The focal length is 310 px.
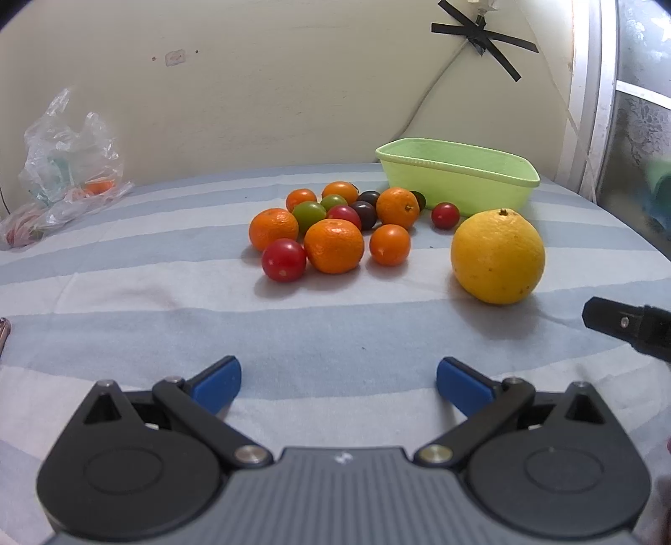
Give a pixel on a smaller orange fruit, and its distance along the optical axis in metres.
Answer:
(389, 244), 0.215 metres

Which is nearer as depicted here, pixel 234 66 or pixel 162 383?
pixel 162 383

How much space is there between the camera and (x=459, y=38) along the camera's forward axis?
37.6 cm

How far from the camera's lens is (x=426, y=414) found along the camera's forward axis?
134 millimetres

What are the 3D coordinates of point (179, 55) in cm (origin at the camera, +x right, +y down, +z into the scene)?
(-26.1, -37.1, 34.1)

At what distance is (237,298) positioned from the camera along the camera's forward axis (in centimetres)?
19.8

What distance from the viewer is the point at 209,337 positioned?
0.170m

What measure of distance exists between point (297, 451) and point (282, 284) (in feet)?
0.513

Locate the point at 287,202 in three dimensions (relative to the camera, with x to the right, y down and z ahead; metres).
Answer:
(-0.053, -0.082, 0.284)

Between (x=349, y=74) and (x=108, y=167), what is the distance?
0.426 metres

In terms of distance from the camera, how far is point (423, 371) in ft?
0.502

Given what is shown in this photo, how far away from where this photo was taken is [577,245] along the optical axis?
262mm

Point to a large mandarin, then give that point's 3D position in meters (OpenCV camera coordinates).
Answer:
[334,246], at (-0.006, -0.028, 0.204)

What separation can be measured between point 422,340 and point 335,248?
0.082 metres

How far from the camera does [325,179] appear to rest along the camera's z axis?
1.334 ft

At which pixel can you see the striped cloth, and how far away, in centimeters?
[126, 294], 20.0 centimeters

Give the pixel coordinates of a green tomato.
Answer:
(309, 215)

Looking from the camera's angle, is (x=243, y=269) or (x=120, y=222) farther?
(x=120, y=222)

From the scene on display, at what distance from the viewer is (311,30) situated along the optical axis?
1.171ft

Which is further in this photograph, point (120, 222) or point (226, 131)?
point (226, 131)

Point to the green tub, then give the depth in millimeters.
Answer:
(461, 178), 263 millimeters

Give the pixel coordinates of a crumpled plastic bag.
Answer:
(63, 168)

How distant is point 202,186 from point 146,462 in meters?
0.432
